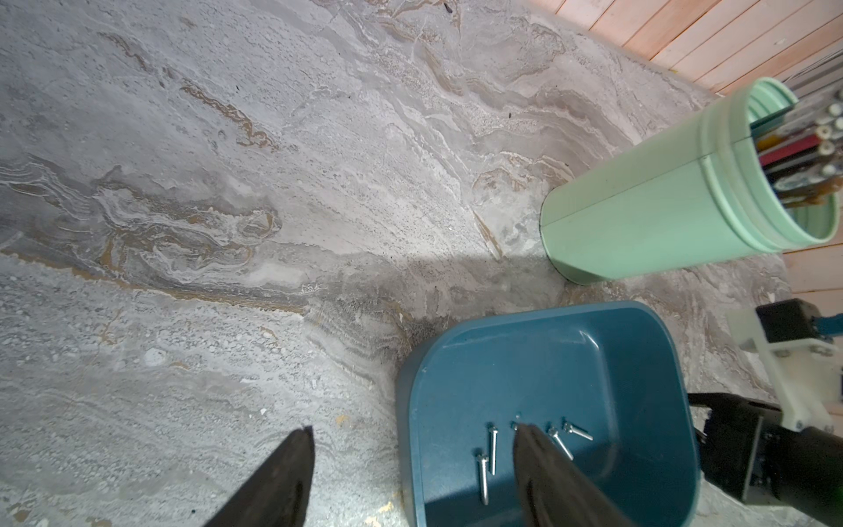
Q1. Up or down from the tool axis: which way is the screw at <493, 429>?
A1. down

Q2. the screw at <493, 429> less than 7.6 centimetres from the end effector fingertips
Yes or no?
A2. no

